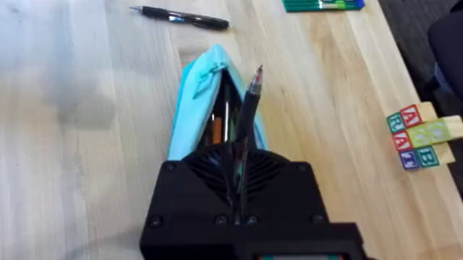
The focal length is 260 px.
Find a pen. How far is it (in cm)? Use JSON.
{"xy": [203, 22], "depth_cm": 40.3}
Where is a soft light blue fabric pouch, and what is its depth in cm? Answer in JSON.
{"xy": [201, 73], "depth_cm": 30.5}
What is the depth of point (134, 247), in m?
0.299
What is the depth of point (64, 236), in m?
0.286
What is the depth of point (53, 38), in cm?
34.6
